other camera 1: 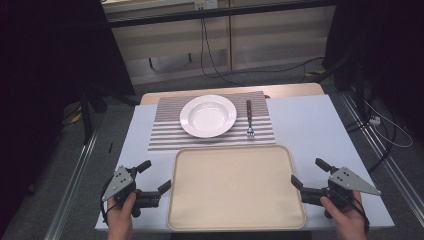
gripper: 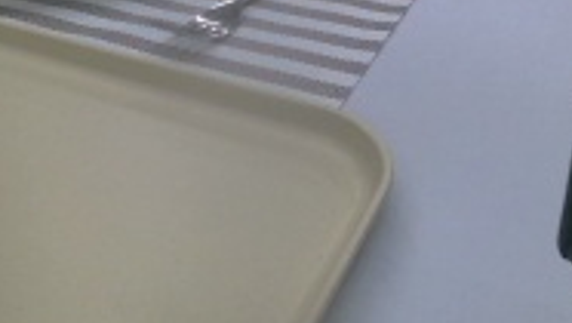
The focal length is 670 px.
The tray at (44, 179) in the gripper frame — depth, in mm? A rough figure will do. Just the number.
221

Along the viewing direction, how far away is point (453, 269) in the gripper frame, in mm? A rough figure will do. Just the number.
203

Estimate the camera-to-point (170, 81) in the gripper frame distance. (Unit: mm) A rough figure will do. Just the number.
266

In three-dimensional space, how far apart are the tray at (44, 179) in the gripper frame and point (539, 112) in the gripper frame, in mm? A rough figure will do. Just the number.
188

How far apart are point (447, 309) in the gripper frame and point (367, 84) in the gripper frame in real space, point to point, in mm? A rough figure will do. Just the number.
118

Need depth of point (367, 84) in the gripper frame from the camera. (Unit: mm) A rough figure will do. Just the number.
286

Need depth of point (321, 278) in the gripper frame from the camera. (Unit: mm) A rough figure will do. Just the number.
187

